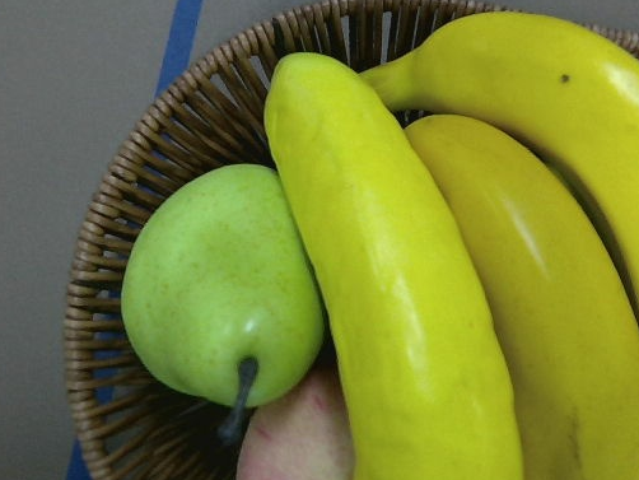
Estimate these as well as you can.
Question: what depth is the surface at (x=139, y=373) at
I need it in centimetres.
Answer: approximately 20.7 cm

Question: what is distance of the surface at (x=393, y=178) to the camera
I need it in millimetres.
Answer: approximately 147 mm

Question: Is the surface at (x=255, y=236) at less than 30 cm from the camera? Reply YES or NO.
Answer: YES

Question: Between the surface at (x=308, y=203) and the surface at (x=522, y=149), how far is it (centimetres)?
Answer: approximately 5.9 cm

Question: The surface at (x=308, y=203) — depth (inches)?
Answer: approximately 6.2 in

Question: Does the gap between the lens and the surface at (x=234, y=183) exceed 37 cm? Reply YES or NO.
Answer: NO

